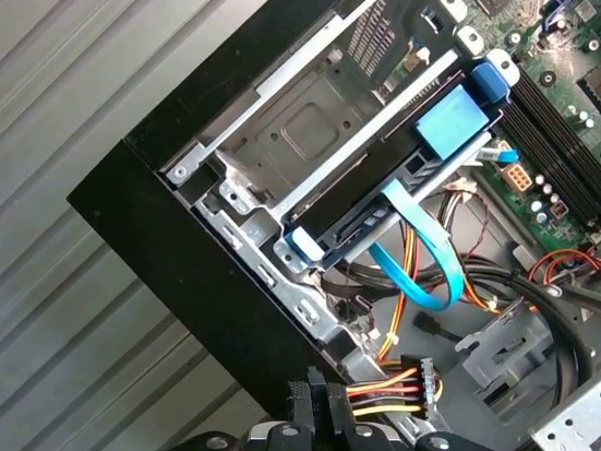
The range from the camera to the surface at [305, 196] is 19.9 centimeters.
The surface at [92, 26] appears at a camera distance of 33.8 centimeters.
The surface at [271, 169] has a depth from the camera of 34.2 centimeters.
Comparing the surface at [529, 132] and the surface at [238, 70], the more distant object is the surface at [529, 132].
In camera coordinates, the surface at [374, 389] has a depth of 17.4 centimeters.
Seen from the camera, the surface at [326, 276] lies at a depth of 30.0 centimeters.
